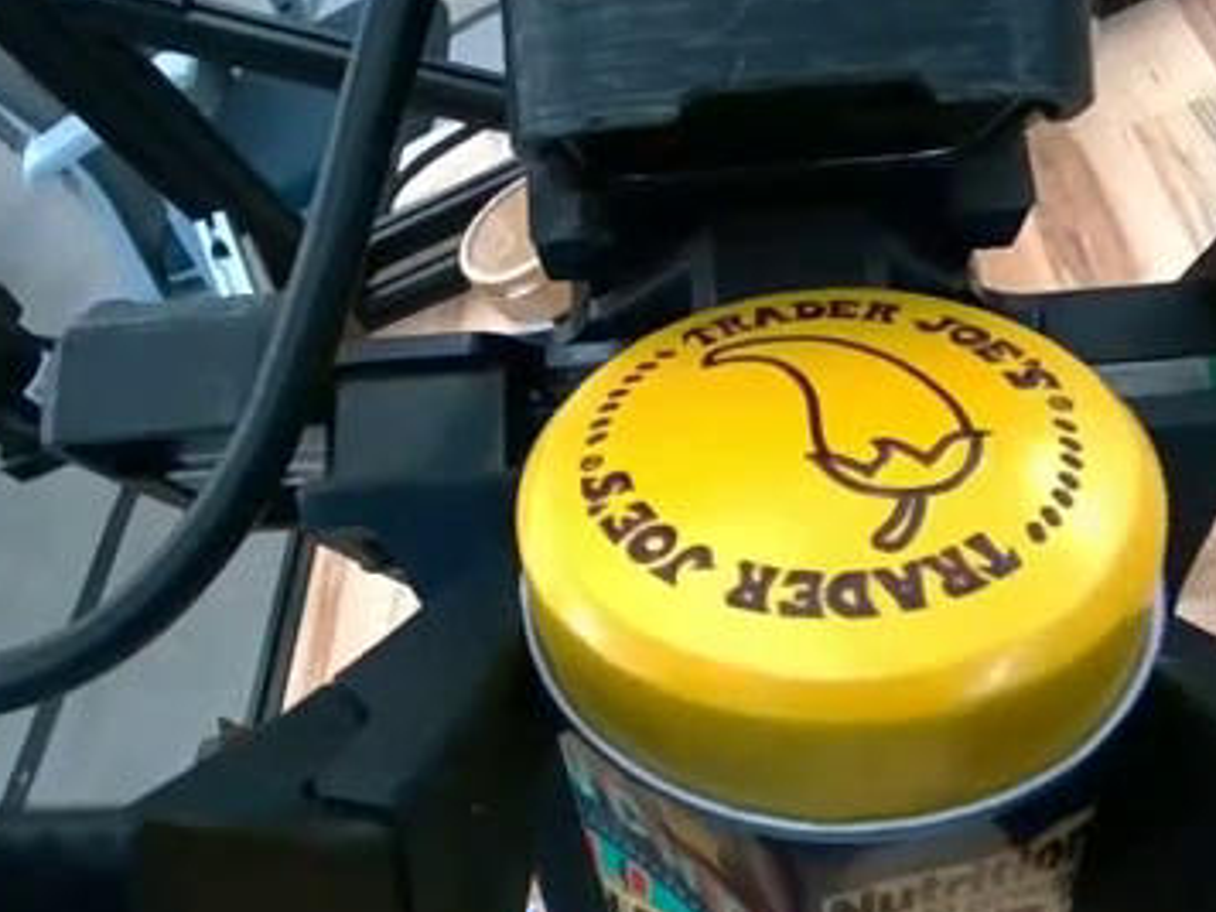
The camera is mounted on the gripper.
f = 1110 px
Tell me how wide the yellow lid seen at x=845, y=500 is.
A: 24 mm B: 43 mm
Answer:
B
